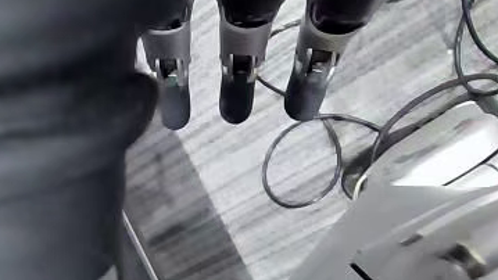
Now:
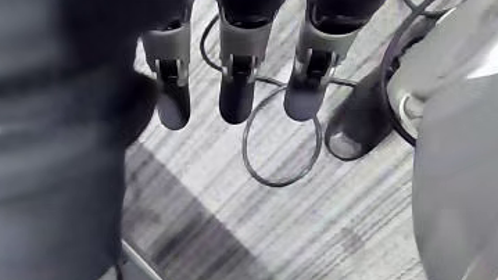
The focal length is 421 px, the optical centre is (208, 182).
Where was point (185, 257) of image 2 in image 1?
[182, 245]
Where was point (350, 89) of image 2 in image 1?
[380, 137]
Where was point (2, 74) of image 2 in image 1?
on the gripper
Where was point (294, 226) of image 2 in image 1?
[290, 249]
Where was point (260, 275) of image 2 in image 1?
out of view
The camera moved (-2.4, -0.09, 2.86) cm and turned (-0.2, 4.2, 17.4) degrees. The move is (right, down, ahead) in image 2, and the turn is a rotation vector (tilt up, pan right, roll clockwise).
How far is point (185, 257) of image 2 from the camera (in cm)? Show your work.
Same point in image 1: (182, 245)
Lens distortion: small
Corrected for the turn = (182, 245) rotated by (0.2, -4.2, -17.4) degrees = (171, 253)
Shift in x = 171 - 185 = -14 px
Pixels from centre = 171 - 208 = -37 px
Depth = (focal length * move right - pixels from centre * move ahead) / shift = (421 * (-2.4) - (-37) * 2.86) / (-14) = (-1010.4 - (-105.82)) / (-14) = -904.58 / (-14) = 64.6 cm
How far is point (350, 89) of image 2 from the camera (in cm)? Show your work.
Same point in image 1: (380, 137)
Lens distortion: small
Corrected for the turn = (380, 137) rotated by (0.2, -4.2, -17.4) degrees = (325, 93)
Shift in x = 325 - 350 = -25 px
Pixels from centre = 325 - 208 = 117 px
Depth = (focal length * move right - pixels from centre * move ahead) / shift = (421 * (-2.4) - 117 * 2.86) / (-25) = (-1010.4 - 334.62) / (-25) = -1345.02 / (-25) = 53.8 cm
